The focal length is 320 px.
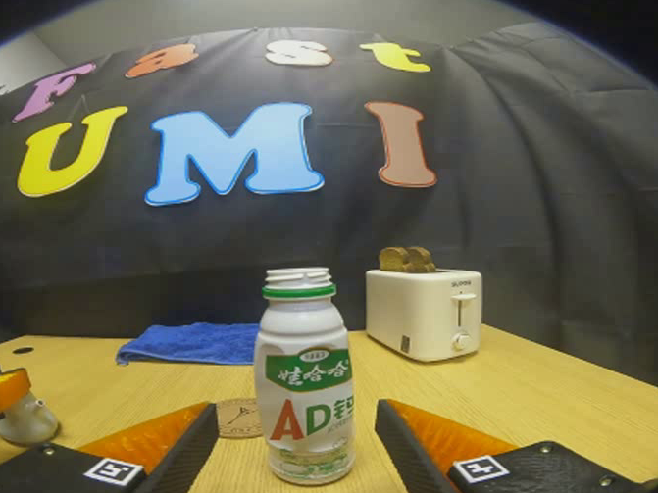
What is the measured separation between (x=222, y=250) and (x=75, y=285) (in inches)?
13.83

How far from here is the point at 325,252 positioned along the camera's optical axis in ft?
2.112

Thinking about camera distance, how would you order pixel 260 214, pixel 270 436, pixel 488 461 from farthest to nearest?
pixel 260 214 > pixel 270 436 > pixel 488 461

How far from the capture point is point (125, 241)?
55.0cm

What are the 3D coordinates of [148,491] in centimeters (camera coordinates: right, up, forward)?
(-4.7, -7.2, 4.8)

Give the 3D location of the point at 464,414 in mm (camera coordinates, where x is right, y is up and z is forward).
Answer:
(152, -194, 268)

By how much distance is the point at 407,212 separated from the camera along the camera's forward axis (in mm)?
690

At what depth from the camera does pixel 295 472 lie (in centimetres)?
15.5

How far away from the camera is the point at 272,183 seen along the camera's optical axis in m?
0.613

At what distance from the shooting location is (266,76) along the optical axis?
62.9 centimetres

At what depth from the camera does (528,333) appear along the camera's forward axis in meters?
0.735

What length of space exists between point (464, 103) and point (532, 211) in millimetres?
384

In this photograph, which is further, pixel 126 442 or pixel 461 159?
pixel 461 159

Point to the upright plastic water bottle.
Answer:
[304, 378]

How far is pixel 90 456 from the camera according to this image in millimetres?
52

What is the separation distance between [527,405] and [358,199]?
530 mm

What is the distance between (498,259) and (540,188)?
0.975 feet

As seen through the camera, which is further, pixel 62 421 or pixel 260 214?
pixel 260 214
